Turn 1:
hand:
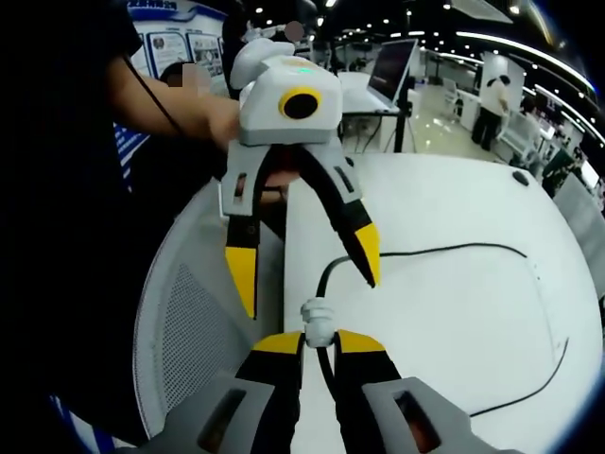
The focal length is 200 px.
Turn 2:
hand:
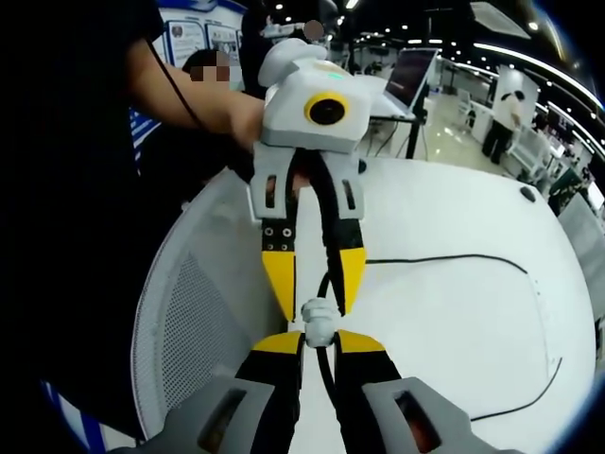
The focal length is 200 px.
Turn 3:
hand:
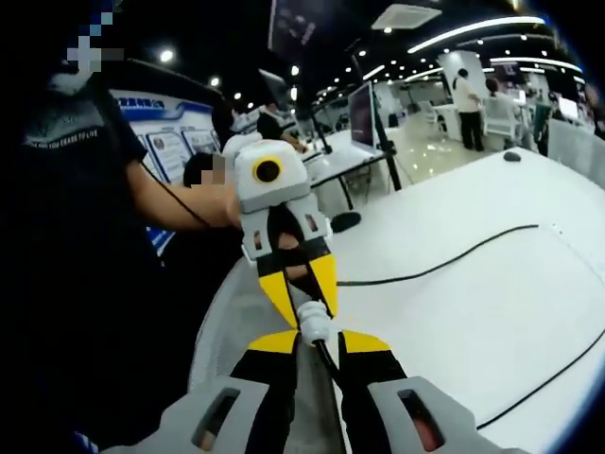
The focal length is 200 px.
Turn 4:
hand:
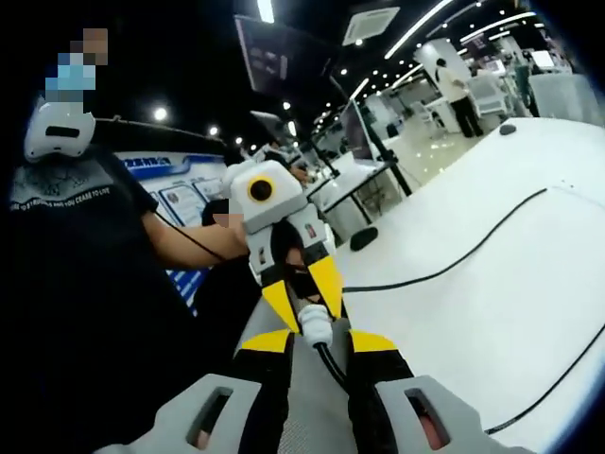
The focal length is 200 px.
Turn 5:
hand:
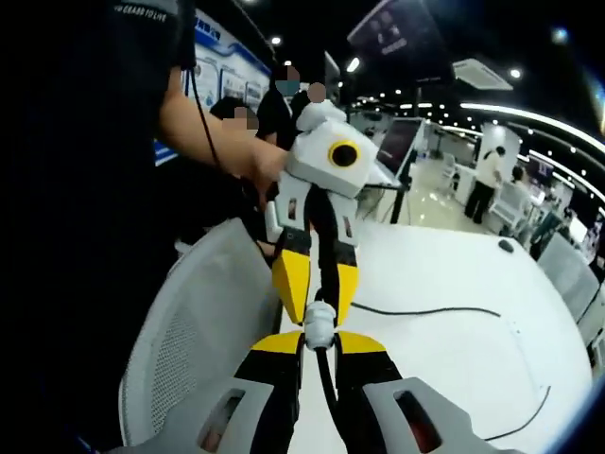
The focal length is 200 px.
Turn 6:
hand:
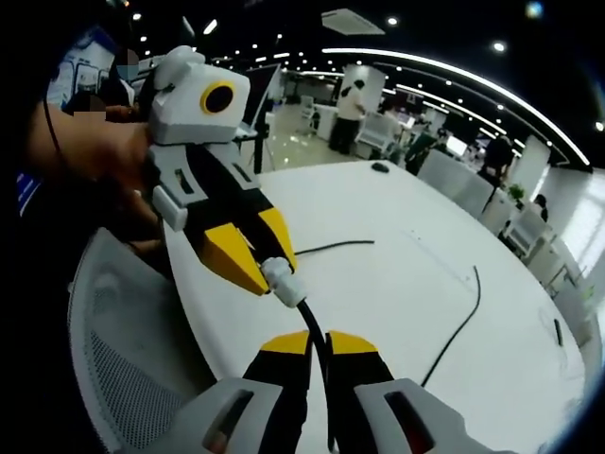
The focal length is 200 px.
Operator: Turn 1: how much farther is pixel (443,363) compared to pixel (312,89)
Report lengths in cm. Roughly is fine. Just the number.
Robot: 10
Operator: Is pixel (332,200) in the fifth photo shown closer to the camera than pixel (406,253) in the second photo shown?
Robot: Yep
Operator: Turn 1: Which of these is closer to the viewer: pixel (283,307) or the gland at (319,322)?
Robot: gland at (319,322)
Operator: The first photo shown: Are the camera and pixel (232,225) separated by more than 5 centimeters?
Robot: Yep
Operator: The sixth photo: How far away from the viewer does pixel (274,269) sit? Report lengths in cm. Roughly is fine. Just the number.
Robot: 12
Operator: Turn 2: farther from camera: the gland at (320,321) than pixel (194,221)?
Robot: Nope
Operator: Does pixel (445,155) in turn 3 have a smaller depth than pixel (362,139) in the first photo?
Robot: Nope
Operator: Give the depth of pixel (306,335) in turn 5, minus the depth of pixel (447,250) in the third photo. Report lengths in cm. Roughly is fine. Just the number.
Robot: -24
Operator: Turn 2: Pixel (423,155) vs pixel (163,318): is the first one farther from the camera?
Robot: Yep
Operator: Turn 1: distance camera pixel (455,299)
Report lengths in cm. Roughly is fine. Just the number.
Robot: 27
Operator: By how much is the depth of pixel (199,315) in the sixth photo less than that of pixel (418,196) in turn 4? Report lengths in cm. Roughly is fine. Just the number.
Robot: 33
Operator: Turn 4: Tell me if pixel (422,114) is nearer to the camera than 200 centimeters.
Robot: Nope
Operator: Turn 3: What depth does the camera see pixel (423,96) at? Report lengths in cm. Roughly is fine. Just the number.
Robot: 388
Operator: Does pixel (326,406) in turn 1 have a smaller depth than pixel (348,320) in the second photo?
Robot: Yep
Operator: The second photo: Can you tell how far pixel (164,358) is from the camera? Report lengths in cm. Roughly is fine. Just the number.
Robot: 14
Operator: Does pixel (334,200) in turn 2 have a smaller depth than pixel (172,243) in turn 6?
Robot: Yep
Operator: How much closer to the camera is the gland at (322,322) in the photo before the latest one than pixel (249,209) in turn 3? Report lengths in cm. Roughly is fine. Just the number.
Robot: 9
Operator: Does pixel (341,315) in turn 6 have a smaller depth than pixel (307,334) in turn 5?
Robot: Nope
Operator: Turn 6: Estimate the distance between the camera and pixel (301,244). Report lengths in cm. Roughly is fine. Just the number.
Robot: 44
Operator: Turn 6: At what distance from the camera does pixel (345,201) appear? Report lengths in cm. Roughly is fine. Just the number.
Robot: 62
